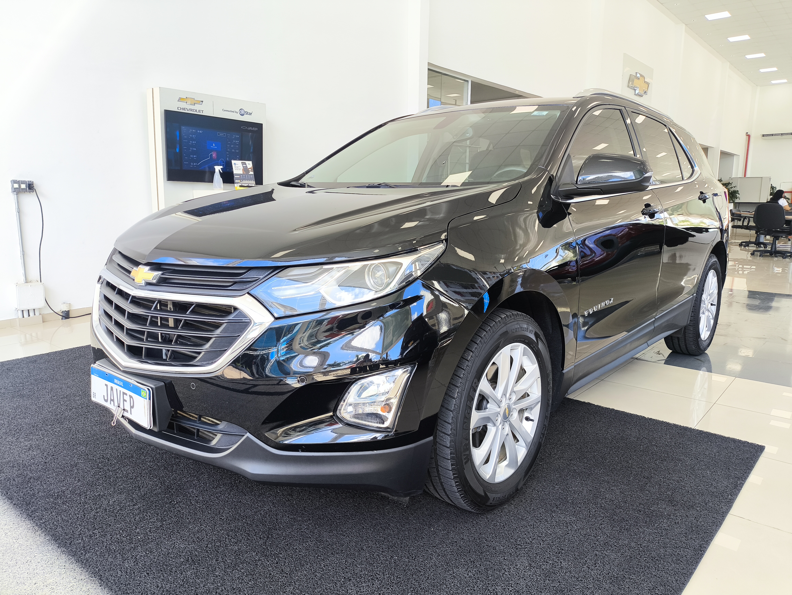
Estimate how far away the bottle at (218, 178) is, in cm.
557.7
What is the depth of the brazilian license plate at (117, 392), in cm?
183.6
